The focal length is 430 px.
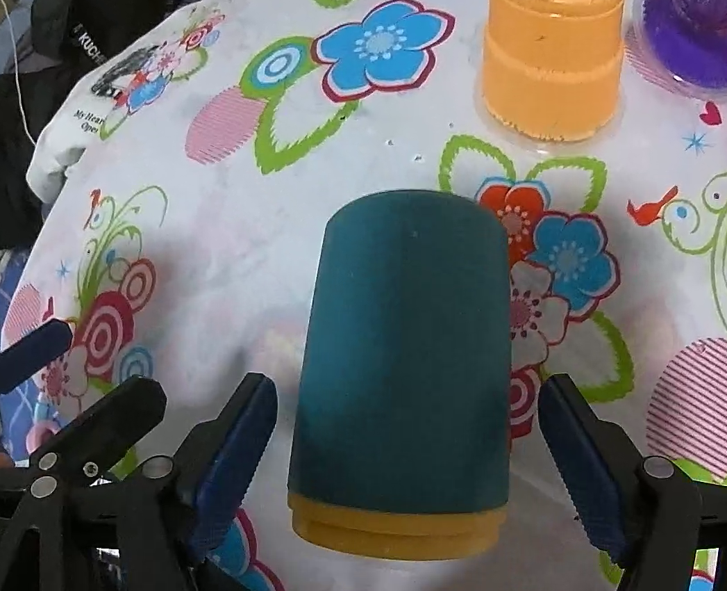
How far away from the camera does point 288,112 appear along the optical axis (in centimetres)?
22.5

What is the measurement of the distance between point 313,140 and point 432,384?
6.15 inches

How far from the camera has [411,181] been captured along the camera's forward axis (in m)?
0.190

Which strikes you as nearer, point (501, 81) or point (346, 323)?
point (346, 323)

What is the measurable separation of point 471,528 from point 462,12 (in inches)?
10.43

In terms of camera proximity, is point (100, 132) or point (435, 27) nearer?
point (435, 27)

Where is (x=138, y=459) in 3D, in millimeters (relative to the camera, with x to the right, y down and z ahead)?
(-117, 85, 187)

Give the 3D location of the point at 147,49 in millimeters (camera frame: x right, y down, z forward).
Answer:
(-319, -340, 480)

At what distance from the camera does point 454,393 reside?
0.105m

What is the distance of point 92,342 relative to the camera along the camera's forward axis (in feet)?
0.718

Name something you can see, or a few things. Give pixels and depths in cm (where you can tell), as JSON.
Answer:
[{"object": "orange cup", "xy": [552, 36], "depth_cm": 12.0}, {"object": "teal cup", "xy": [402, 357], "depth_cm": 10.7}, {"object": "purple lidded tub", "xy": [700, 25]}]

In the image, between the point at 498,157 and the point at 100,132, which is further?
the point at 100,132

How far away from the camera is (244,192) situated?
216 mm

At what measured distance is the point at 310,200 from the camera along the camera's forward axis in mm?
202

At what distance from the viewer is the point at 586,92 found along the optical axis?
0.455ft

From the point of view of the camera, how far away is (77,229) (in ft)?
0.837

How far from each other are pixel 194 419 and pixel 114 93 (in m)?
0.454

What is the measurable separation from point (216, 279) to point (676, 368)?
210 mm
